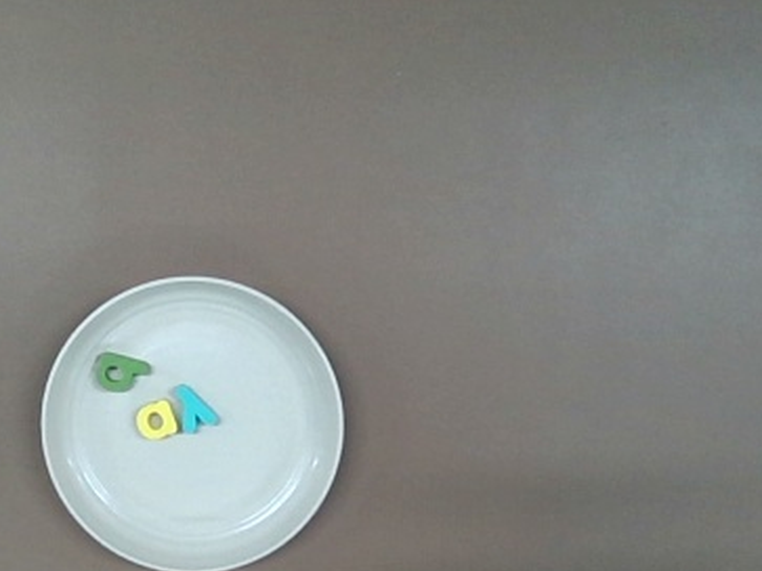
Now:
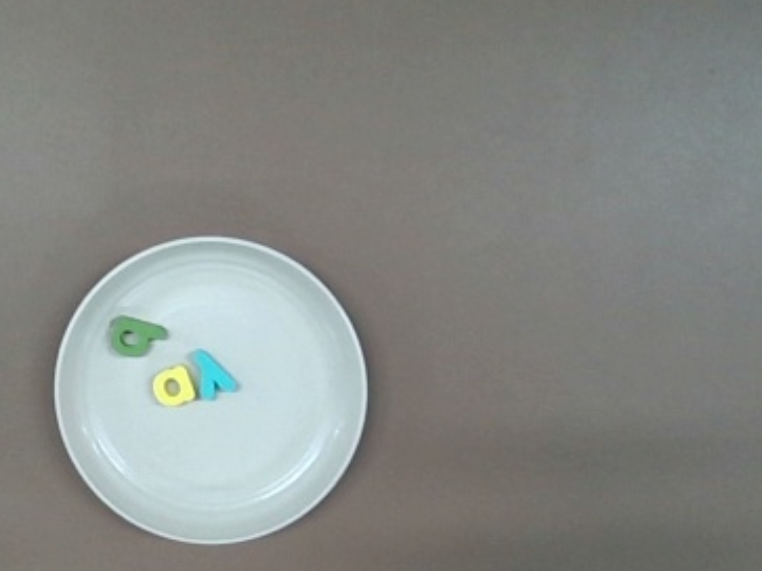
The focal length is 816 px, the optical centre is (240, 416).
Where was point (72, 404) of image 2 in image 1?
[58, 437]
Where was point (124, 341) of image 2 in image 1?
[109, 376]
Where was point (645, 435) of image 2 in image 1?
[611, 466]
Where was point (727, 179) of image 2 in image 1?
[682, 223]
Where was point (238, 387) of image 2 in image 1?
[219, 420]
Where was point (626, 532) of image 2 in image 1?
[595, 560]
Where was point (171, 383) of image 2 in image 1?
[154, 416]
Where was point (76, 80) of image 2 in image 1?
[65, 128]
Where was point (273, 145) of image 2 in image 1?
[253, 190]
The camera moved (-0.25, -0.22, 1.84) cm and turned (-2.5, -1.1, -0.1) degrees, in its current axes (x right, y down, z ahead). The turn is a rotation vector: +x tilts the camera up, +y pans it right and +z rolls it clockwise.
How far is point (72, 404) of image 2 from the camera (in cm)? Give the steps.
Match in image 1: (58, 437)
Lens distortion: small
With the camera's turn undone = (58, 437) rotated by (2.5, 1.1, 0.1) degrees = (74, 401)
Shift in y = 401 - 404 = -3 px, too small to triangulate
Depth by eye ≈ 52.4 cm
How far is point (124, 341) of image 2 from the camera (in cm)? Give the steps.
Match in image 1: (109, 376)
Lens distortion: small
With the camera's turn undone = (109, 376) rotated by (2.5, 1.1, 0.1) degrees = (125, 340)
Shift in x = 125 - 124 = 1 px, too small to triangulate
Depth by eye ≈ 52.6 cm
